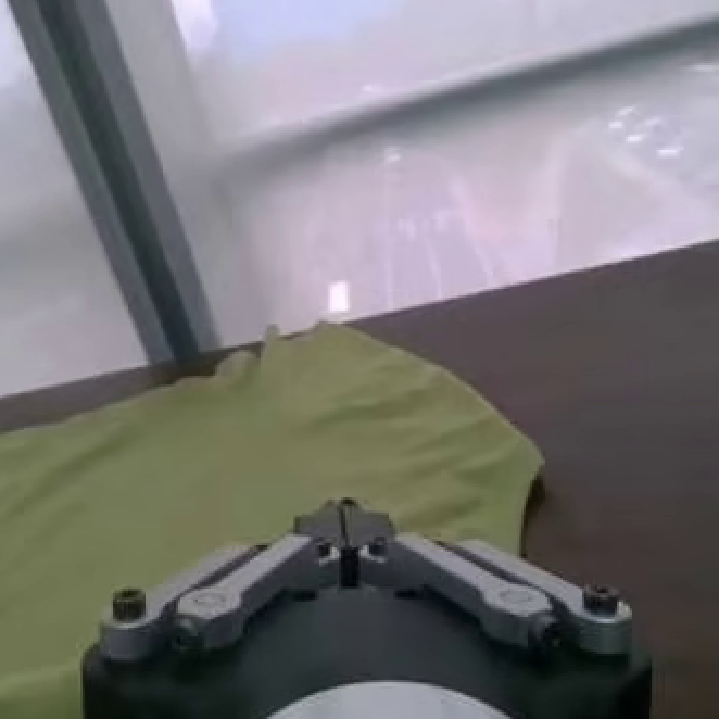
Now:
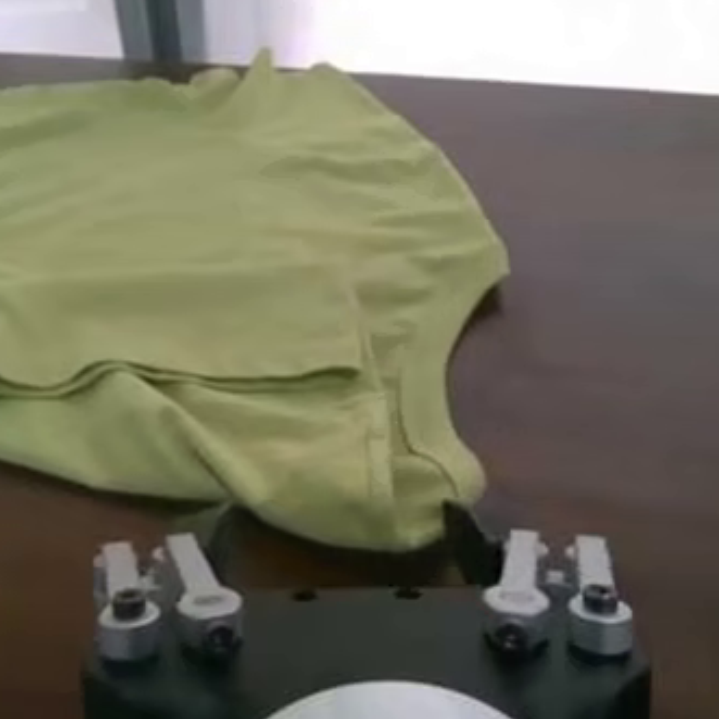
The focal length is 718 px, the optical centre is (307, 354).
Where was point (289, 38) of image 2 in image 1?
[285, 304]
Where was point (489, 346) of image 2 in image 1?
[547, 534]
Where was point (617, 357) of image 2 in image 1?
[653, 513]
